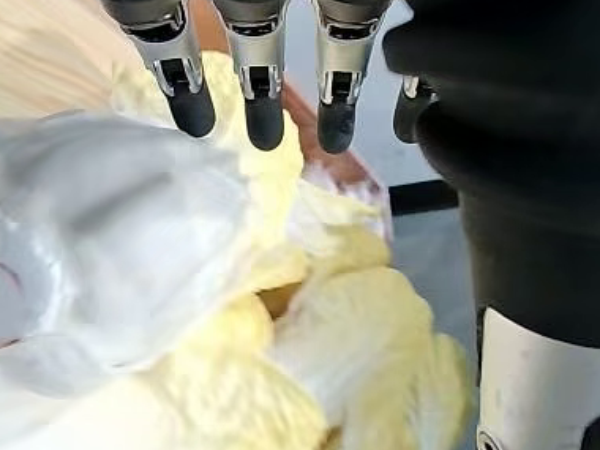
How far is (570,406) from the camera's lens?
0.237ft

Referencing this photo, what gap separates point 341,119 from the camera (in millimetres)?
176

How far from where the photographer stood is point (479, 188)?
6.2 centimetres

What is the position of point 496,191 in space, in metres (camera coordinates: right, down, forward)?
(0.025, -0.004, 0.060)

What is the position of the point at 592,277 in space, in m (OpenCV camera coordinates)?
(0.038, 0.007, 0.060)

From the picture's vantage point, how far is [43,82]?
28.2 centimetres

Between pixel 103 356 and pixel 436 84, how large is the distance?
14.3 centimetres

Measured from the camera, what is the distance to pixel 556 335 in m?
0.067

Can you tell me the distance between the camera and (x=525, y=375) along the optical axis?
7.4 cm

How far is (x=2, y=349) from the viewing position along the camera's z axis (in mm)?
149

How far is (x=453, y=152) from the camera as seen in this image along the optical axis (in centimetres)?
6.3

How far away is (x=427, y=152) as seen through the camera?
6.9 cm

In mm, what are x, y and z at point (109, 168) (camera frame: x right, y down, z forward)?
(-62, -18, 161)

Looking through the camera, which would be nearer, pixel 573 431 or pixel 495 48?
pixel 495 48

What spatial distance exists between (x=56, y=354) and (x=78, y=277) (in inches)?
1.07

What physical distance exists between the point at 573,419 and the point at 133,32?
0.130 metres

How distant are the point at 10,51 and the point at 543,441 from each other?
0.299 meters

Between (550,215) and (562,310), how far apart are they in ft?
0.052
